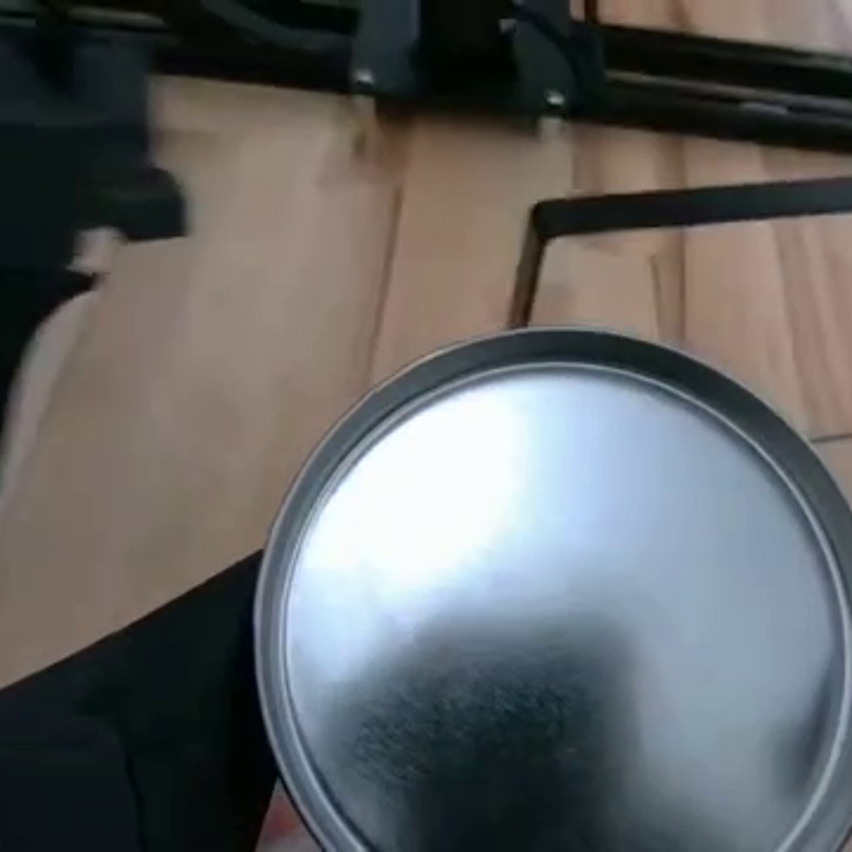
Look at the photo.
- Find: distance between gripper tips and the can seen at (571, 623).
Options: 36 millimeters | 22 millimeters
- 22 millimeters
